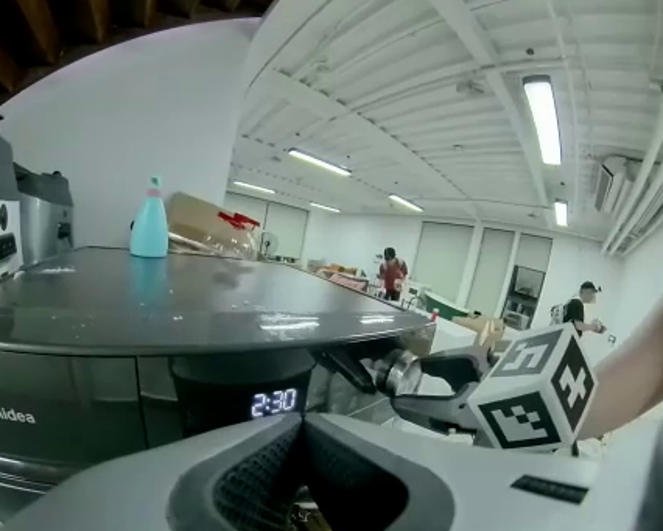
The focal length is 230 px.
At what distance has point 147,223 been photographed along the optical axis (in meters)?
0.407

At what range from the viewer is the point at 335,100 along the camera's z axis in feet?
8.161

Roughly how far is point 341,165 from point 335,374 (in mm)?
4638

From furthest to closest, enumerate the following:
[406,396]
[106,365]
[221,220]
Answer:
1. [221,220]
2. [406,396]
3. [106,365]

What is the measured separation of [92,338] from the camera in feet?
0.319

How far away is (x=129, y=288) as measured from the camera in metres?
0.204

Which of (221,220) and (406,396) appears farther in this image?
(221,220)

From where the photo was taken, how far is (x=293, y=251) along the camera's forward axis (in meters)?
5.832

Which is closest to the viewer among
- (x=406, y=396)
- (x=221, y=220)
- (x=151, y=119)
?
(x=406, y=396)

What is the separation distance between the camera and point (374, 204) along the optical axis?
5474 millimetres

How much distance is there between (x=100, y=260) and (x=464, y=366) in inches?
22.49

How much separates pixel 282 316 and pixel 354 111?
3.088 m

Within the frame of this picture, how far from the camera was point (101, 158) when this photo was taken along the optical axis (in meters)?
0.915

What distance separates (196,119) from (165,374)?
5.719ft

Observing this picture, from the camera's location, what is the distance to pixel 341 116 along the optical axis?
264.5cm

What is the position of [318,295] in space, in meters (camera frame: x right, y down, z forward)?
(-0.021, 0.048, 0.380)

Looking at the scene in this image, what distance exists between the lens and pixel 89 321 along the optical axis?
0.114 metres

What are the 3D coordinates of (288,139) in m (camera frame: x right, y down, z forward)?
(-0.651, -2.072, 3.636)

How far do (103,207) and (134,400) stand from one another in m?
1.493

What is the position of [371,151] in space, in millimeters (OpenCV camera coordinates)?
(641, -1794, 3617)

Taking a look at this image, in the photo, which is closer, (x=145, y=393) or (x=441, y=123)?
(x=145, y=393)

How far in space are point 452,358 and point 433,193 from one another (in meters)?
5.100

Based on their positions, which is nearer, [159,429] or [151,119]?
[159,429]
